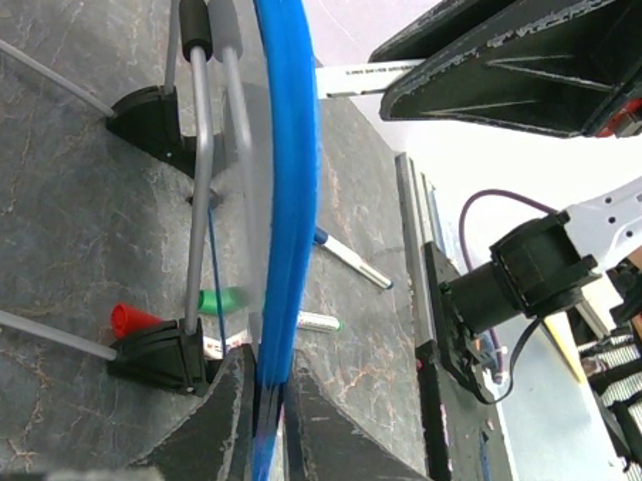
The surface at column 340, row 100 is less than 40 cm from camera, true?

No

Am I right that the surface at column 611, row 247 is closer to the camera than the surface at column 142, row 312, or not?

No

From the camera, how far is the surface at column 580, row 166, in cm? Tell me briefly.

I'd say 92.5 cm.

Is the separation between the surface at column 16, row 178 and the camera under 56 cm?

Yes

Could you estimate how far the surface at column 26, row 257 is from the camera, in cm? Tell me briefly.

It's about 24.2 cm away.

